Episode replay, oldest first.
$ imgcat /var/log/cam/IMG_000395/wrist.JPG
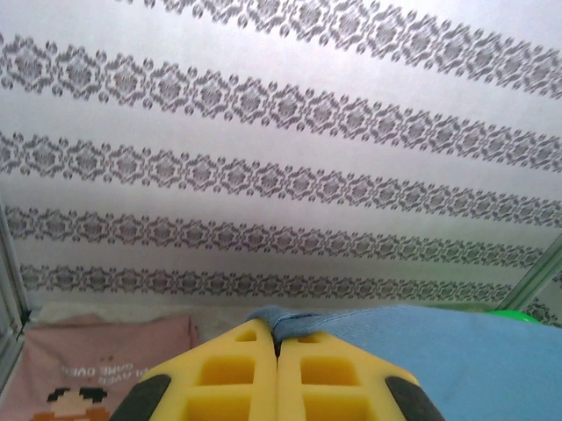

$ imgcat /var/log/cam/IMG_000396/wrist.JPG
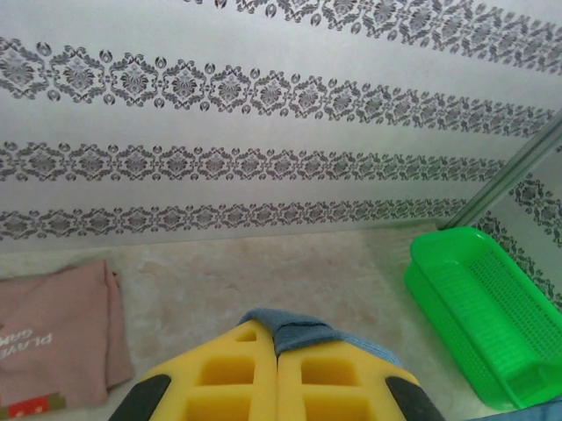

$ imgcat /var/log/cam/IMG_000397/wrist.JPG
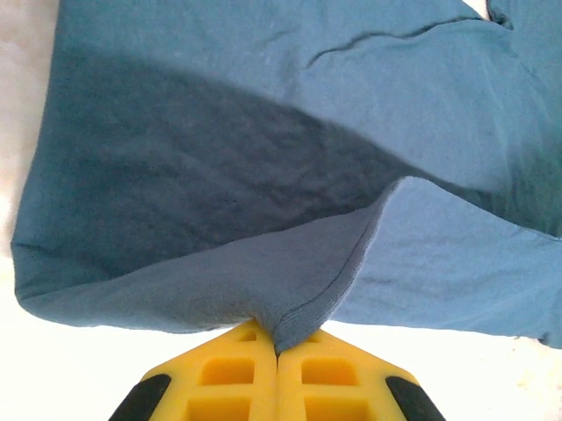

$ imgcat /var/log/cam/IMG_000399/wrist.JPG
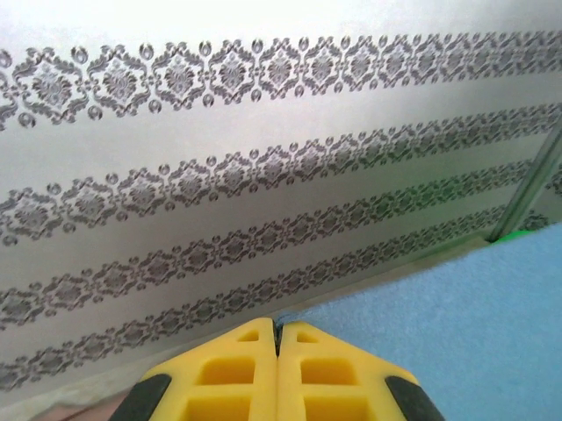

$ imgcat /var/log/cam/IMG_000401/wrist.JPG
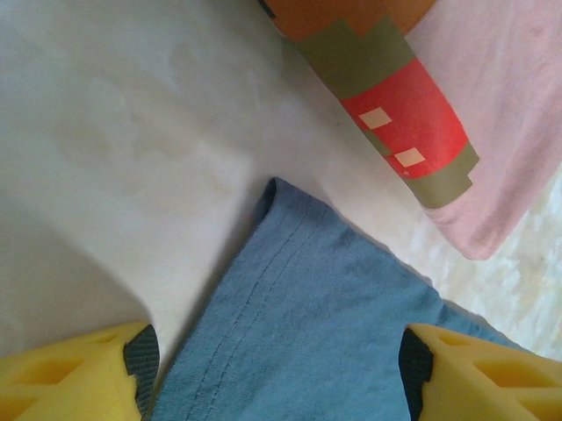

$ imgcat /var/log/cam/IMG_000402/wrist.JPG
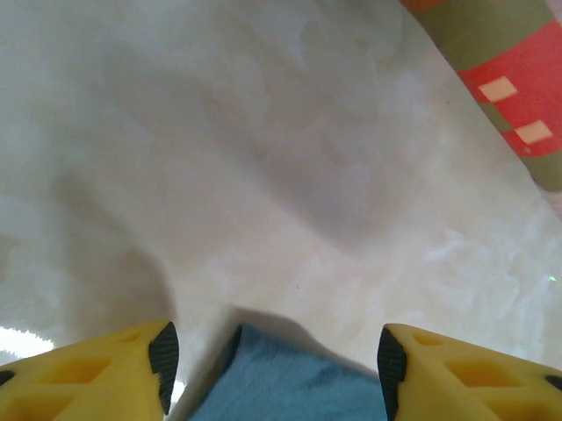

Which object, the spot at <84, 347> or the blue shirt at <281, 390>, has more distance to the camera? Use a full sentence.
From the camera's viewpoint, the farther of the spot at <84, 347> and the blue shirt at <281, 390> is the blue shirt at <281, 390>.
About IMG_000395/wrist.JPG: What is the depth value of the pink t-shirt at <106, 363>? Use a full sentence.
The z-distance from the camera to the pink t-shirt at <106, 363> is 23.7 in.
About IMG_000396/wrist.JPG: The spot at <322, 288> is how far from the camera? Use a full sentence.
The distance between the camera and the spot at <322, 288> comes out to 27.8 in.
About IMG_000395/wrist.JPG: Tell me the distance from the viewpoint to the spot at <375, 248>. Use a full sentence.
From the lens, the spot at <375, 248> is about 30.2 in away.
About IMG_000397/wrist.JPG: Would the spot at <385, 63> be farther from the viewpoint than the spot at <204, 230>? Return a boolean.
True
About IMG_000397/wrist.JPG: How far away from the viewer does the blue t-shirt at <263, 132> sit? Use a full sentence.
From the lens, the blue t-shirt at <263, 132> is about 9.3 in away.
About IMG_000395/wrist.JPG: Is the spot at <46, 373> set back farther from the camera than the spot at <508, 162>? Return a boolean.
False
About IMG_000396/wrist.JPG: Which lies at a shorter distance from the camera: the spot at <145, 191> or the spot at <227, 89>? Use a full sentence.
The spot at <145, 191> and the spot at <227, 89> differ in depth, and the closer of them is the spot at <227, 89>.
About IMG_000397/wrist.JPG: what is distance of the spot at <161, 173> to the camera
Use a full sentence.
The spot at <161, 173> appears at a camera distance of 8.0 in.
